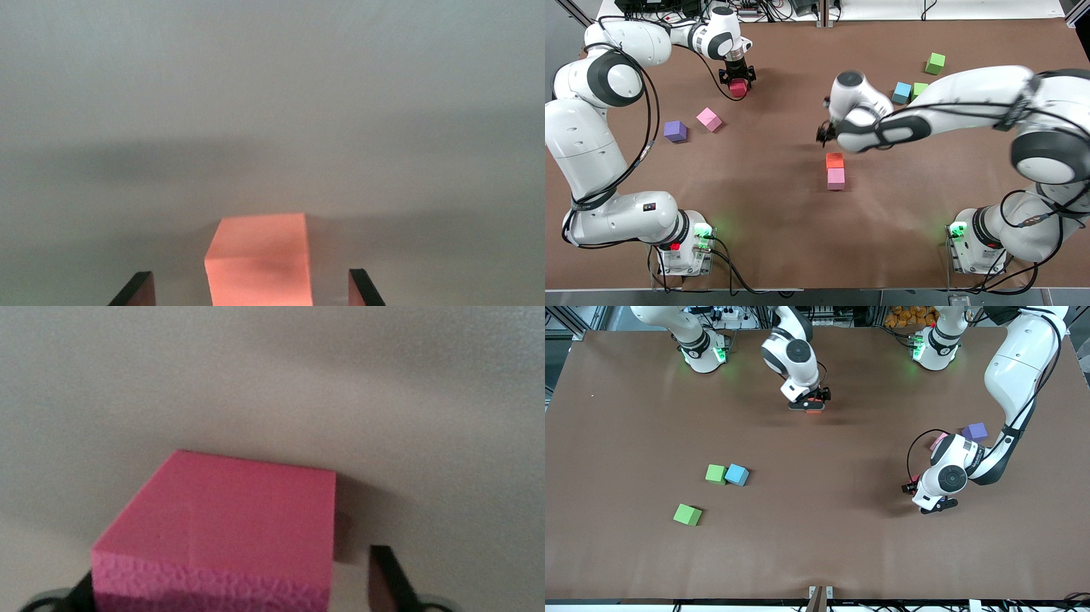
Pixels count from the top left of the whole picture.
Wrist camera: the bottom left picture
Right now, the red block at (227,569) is 6 cm from the gripper tips.
